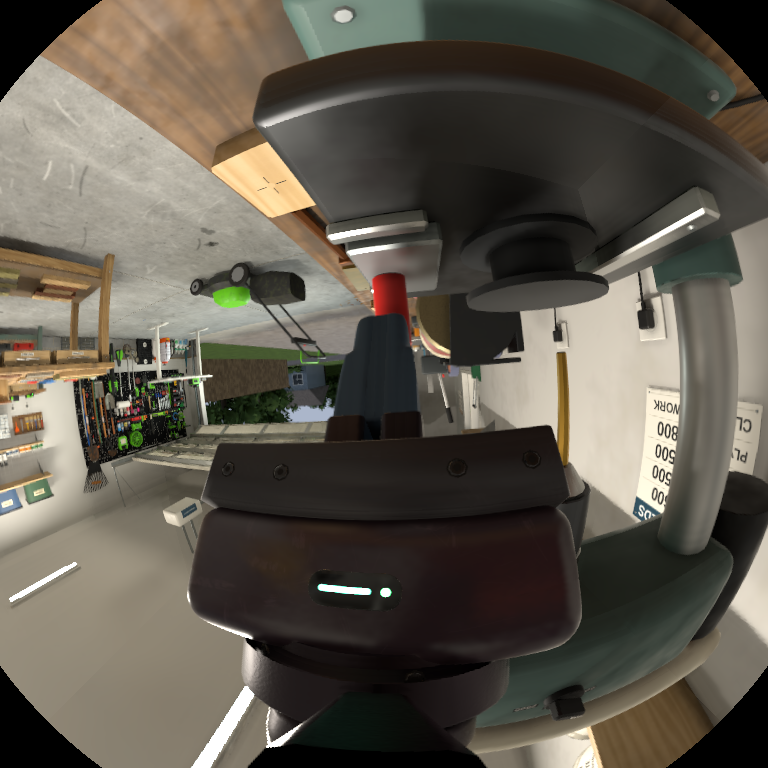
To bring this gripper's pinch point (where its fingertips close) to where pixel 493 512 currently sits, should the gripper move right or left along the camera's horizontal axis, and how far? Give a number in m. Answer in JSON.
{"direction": "right", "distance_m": 0.022}

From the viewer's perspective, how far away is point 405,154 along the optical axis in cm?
6.3

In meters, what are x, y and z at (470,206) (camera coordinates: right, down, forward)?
(0.034, -0.069, 0.094)

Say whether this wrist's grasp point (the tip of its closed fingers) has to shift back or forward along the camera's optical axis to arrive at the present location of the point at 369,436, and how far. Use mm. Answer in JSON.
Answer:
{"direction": "back", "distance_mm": 44}

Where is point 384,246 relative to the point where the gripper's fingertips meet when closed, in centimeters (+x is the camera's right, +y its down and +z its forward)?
(-0.2, -3.9, -2.2)

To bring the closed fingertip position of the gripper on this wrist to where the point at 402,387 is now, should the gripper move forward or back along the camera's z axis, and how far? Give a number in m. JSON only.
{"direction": "back", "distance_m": 0.043}

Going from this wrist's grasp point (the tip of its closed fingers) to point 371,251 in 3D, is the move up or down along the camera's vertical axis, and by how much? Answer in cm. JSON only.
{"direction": "up", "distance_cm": 3.8}

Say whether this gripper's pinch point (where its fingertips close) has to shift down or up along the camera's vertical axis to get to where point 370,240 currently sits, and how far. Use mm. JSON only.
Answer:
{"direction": "up", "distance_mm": 42}

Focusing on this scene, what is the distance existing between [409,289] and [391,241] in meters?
0.07

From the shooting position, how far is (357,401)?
0.284 feet

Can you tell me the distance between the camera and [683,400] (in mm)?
131

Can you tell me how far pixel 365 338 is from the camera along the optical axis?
0.348 feet

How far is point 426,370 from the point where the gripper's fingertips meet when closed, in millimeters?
1226

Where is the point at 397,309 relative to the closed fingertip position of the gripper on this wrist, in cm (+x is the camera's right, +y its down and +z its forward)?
(0.5, -2.1, 1.0)

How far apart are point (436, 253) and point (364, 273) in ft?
0.13

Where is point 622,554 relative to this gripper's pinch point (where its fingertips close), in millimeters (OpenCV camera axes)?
(192, 155, 16)

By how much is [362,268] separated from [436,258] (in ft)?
0.12

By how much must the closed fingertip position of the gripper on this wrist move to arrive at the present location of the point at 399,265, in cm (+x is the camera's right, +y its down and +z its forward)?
(0.6, -4.0, 0.0)

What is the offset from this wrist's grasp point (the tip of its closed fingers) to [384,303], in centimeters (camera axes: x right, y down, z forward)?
(-0.2, -2.4, 1.0)

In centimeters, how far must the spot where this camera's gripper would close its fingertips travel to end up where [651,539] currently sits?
27.6
